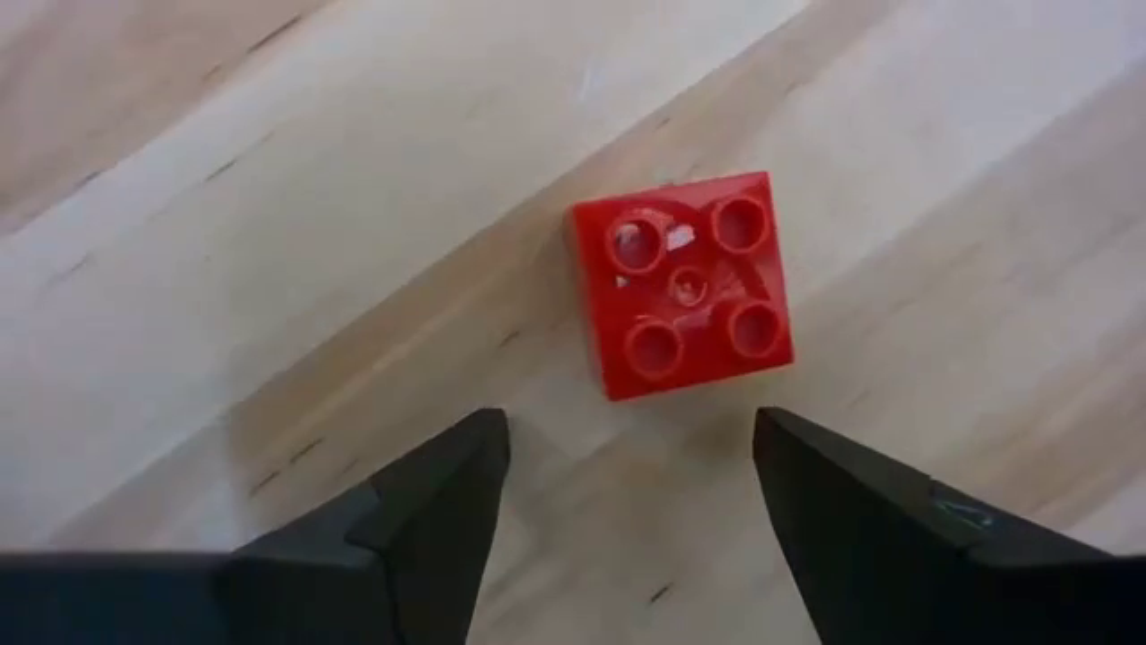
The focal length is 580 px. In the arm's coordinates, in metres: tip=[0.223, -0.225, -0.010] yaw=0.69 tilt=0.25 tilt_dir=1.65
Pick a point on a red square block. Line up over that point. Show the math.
Red square block: at (686, 285)
Where the gripper would land: (629, 426)
Gap right in the image ≈ 0.005 m
Gap up in the image ≈ 0.028 m
Image right, in the arm's axes = (cos(yaw), sin(yaw)) = (cos(0.69), sin(0.69)) = (0.771, 0.637)
Image up, in the arm's axes = (-sin(yaw), cos(yaw)) = (-0.637, 0.771)
Move = gap right * image right + gap up * image up = 0.005 * (0.771, 0.637) + 0.028 * (-0.637, 0.771) = (-0.014, 0.025) m
Goal = tip + move = (0.223, -0.225) + (-0.014, 0.025) = (0.209, -0.200) m
Distance to move = sqrt((-0.014)^2 + 0.025^2) = 0.029 m
Lined up already (within 0.02 m)? 0.029 >= 0.02, so no
